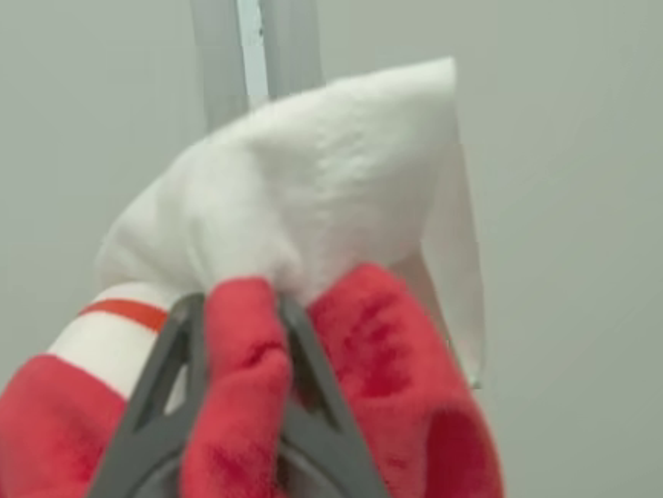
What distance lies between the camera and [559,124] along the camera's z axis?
58.0 centimetres

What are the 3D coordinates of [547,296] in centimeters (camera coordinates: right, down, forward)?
(16.1, 3.7, 60.0)

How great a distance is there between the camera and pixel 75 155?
464mm

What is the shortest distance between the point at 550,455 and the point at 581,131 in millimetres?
251

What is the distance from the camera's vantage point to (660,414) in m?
0.65

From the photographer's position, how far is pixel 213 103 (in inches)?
19.14

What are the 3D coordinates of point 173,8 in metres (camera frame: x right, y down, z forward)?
(-0.100, -0.154, 0.475)

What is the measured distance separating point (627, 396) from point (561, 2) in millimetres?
310

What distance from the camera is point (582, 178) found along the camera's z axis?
1.955 ft

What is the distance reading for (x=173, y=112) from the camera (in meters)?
0.48

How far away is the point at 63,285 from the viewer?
0.47 m

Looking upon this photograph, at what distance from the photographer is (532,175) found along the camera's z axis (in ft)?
1.90

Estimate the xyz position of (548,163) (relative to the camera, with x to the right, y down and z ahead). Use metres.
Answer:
(0.156, -0.062, 0.581)

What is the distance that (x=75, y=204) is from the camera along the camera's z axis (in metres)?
0.47
